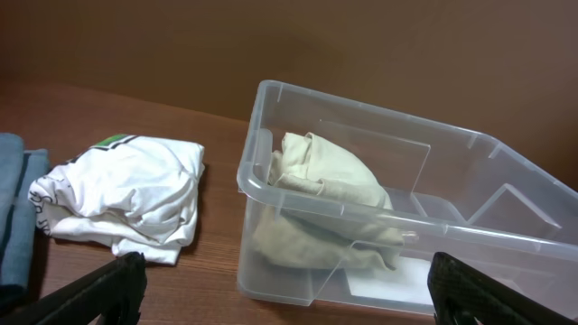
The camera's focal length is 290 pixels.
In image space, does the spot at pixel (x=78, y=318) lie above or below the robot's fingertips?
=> The spot at pixel (x=78, y=318) appears below the robot's fingertips in the picture.
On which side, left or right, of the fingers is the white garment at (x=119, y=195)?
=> Left, I think.
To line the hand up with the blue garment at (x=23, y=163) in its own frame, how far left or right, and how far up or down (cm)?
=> It's 28.1 cm left and 6.3 cm down.
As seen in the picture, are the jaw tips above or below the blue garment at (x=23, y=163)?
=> The jaw tips appear below the blue garment at (x=23, y=163) in the picture.
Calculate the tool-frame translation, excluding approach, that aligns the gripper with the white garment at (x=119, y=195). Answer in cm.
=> Move 16.2 cm left and 7.8 cm down.
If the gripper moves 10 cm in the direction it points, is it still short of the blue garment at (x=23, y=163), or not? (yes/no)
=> yes
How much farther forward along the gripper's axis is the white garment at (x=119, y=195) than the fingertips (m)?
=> About 0.165 m along the axis.
